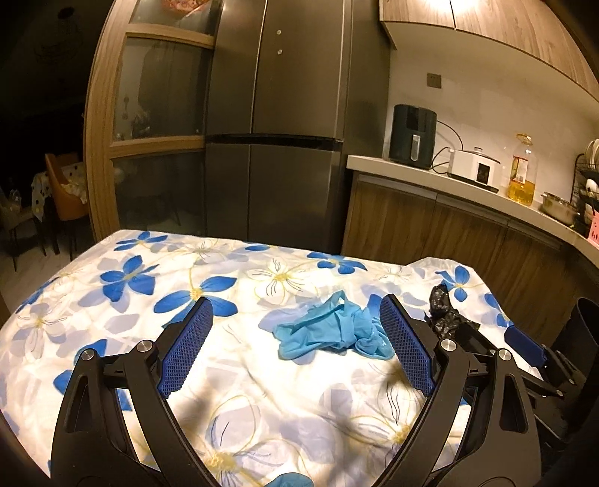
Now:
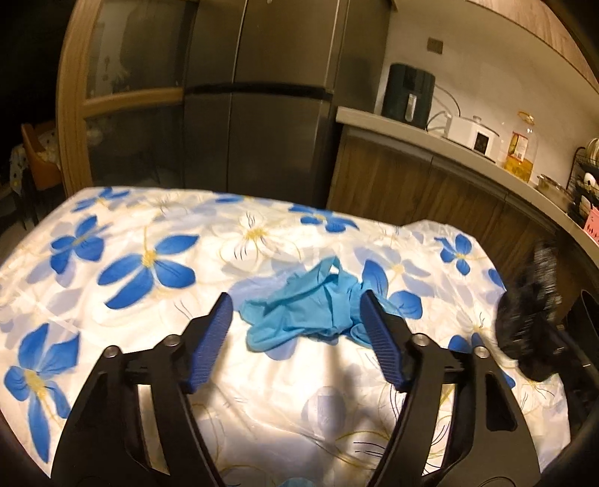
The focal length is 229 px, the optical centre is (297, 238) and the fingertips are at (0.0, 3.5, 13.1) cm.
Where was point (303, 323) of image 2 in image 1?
[320, 339]
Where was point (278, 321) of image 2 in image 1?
[302, 338]
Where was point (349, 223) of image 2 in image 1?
[359, 265]
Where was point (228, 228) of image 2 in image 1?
[259, 272]
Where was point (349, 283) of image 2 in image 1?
[352, 310]
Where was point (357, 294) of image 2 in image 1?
[359, 317]
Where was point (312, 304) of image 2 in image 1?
[326, 325]
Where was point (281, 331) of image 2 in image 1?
[304, 345]
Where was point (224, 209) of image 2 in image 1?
[253, 256]
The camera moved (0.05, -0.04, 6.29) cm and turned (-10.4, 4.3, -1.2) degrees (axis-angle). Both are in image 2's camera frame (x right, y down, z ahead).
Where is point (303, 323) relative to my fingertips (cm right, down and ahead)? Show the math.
Same point in image 1: (320, 339)
Lens distortion: too large to triangulate
Estimated depth ≈ 14.0 cm
Right of the camera ≈ 0.4 cm
Down from the camera ≈ 5.4 cm
From the fingertips = (right, down, depth) − fingertips = (0.4, 5.4, 14.0) − (0.0, 3.5, 13.1) = (0.4, 1.9, 0.9) cm
Between the fingers? no
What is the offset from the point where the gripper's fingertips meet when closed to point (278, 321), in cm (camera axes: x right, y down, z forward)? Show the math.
Same point in image 1: (302, 338)
Lens distortion: too large to triangulate
Estimated depth ≈ 14.1 cm
Right of the camera ≈ -1.2 cm
Down from the camera ≈ 5.3 cm
From the fingertips = (right, down, depth) − fingertips = (-1.2, 5.3, 14.1) − (0.0, 3.5, 13.1) = (-1.2, 1.8, 1.0) cm
Between the fingers? no
